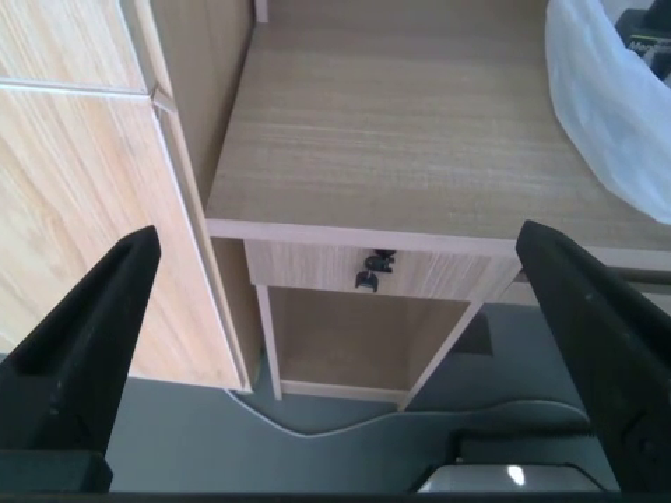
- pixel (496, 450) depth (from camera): 100.6 cm
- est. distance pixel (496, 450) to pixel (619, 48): 83.9 cm
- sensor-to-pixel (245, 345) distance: 80.9 cm
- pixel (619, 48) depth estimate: 41.8 cm
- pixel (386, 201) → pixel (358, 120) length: 11.2 cm
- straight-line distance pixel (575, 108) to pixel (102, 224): 49.3 cm
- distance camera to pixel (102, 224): 48.0 cm
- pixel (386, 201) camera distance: 44.0 cm
